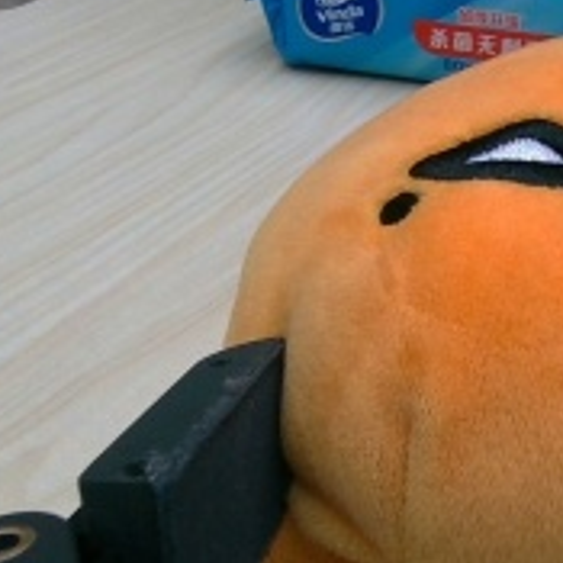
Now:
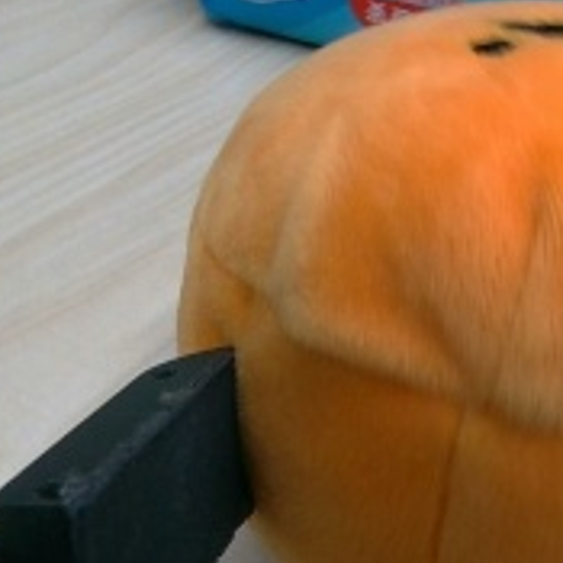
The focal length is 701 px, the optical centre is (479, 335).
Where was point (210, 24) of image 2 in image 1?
[288, 66]
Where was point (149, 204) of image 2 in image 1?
[253, 229]
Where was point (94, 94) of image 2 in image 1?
[195, 138]
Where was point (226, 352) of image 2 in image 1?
on the gripper
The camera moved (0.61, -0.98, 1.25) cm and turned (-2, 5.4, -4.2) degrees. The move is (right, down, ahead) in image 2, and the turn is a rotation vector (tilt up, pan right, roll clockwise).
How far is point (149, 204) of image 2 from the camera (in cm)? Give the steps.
Match in image 1: (253, 229)
Lens distortion: small
Without the rotation = (253, 229) rotated by (2, -5.4, 4.2) degrees = (186, 180)
Disparity in x = 186 - 149 = 37 px
Pixels from centre = 186 - 479 = -293 px
Depth = (focal length * move right - pixels from centre * move ahead) / disparity = (701 * 0.61 - (-293) * 1.25) / 37 = (427.61 - (-366.25)) / 37 = 793.86 / 37 = 21.5 cm
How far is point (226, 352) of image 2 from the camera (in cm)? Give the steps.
Match in image 1: it moves with the camera, so can't triangulate
Estimated depth ≈ 8.4 cm
